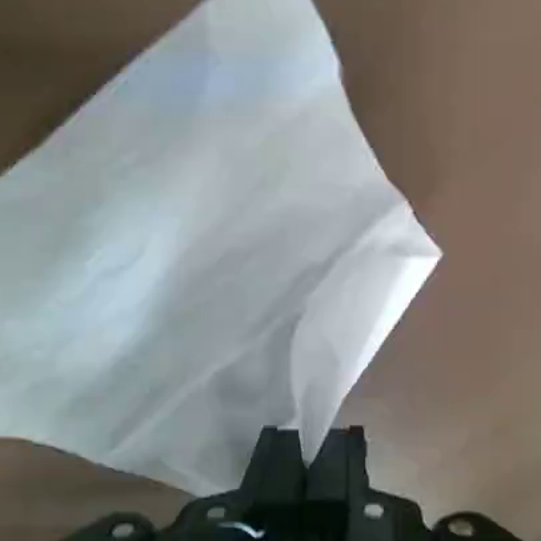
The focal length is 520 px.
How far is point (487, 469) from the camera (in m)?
0.264
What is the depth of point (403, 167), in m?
0.151
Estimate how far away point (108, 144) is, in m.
0.124
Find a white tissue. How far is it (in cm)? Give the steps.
Pixel: (185, 273)
Opposite edges: (17, 436), (363, 137)
Apparent size = √((363 − 17)² + (436 − 137)²) = 457 px
Real size ≈ 13.6 cm
Depth = focal length × real size / apparent size = 520 × 13.6 / 457 = 15.5 cm
